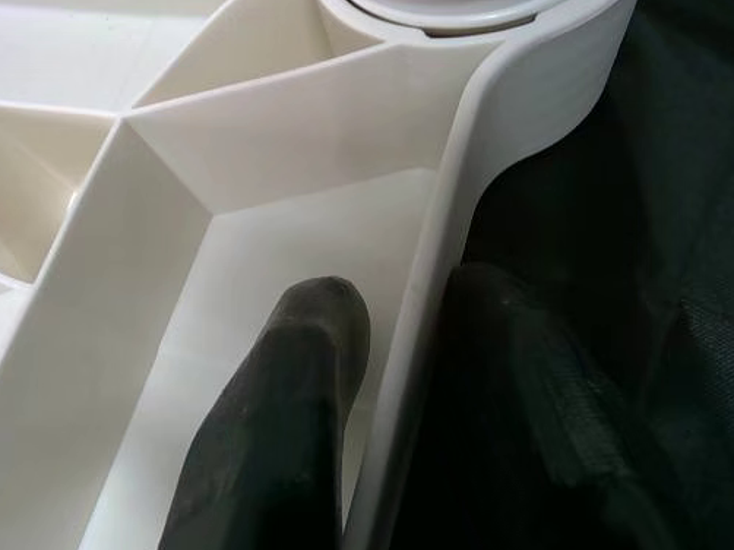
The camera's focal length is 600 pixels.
- the depth at the point at <432, 94>, in cm? Number only.
= 10
- Could you estimate how far the point at <671, 214> is from the camera, in cm? Number only.
= 10
- What's the additional depth of the point at <122, 438> compared with the point at <332, 87>, in cm? Number only.
= 2
- Need depth of the point at <291, 242> from the camera. Use cm. Number only.
= 13
- If you stretched a string from the point at <184, 117> straight to the point at <122, 438>, how long would it be, in cm? Number only.
= 7
- Please determine how far apart the point at <372, 187> and the point at <671, 214> are. Use cm. Number only.
= 6
- What's the range from the camera to the point at <184, 117>, in cm? Number only.
= 11
